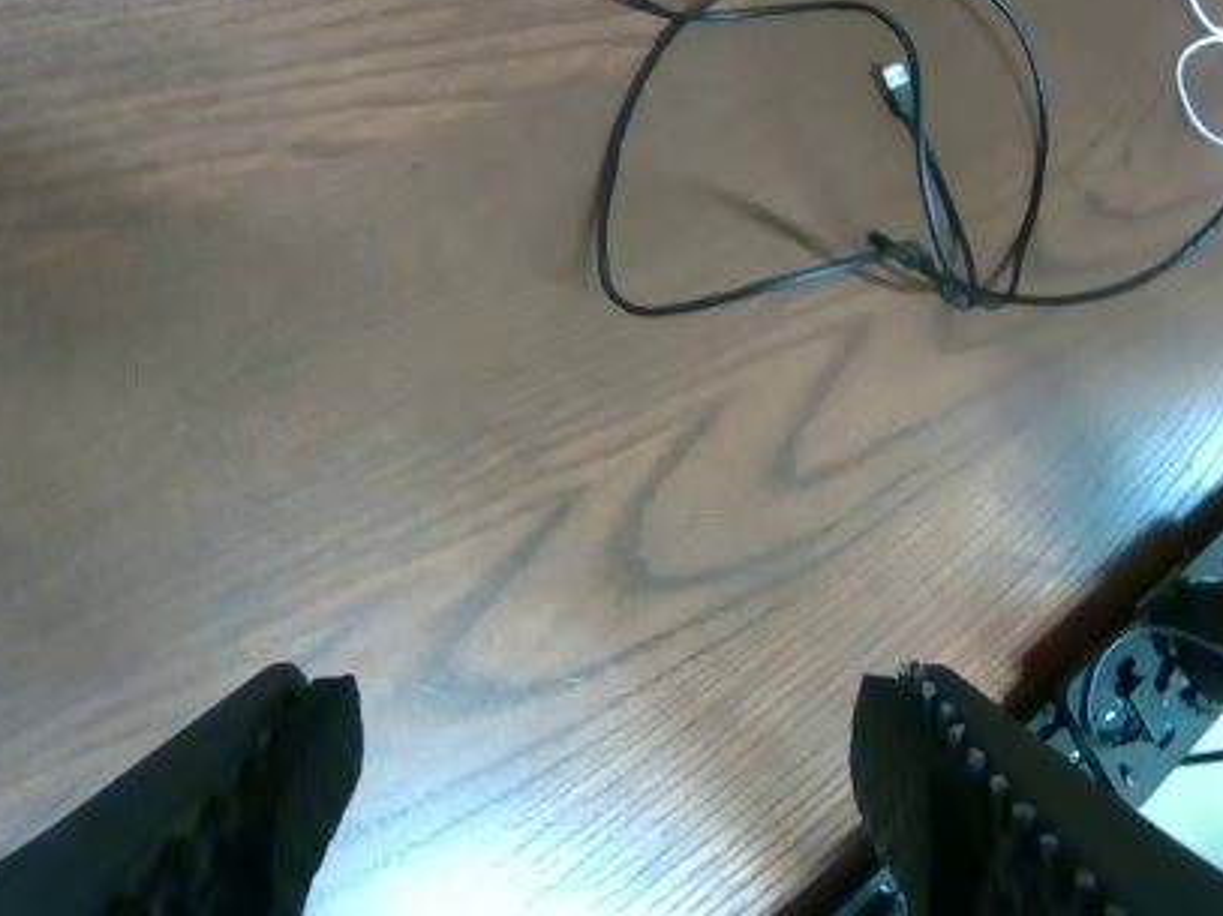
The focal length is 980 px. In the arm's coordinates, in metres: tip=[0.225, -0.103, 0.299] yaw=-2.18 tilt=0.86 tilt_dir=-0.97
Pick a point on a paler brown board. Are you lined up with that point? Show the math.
Paler brown board: at (160, 391)
Going straight down, the gripper lands at: (291, 713)
Error right in the picture: about -0.062 m
Error up in the picture: about 0.119 m
Picture right, in the arm's axes = (cos(yaw), sin(yaw)) = (cos(-2.18), sin(-2.18)) = (-0.572, -0.820)
Picture up, in the arm's axes = (-sin(yaw), cos(yaw)) = (0.820, -0.572)
Move = error right * picture right + error up * picture up = -0.062 * (-0.572, -0.820) + 0.119 * (0.820, -0.572) = (0.133, -0.017) m
Goal = tip + move = (0.225, -0.103) + (0.133, -0.017) = (0.358, -0.120) m
Length of the move = sqrt(0.133^2 + (-0.017)^2) = 0.134 m
Lined up (within 0.02 m)? 0.134 >= 0.02, so no
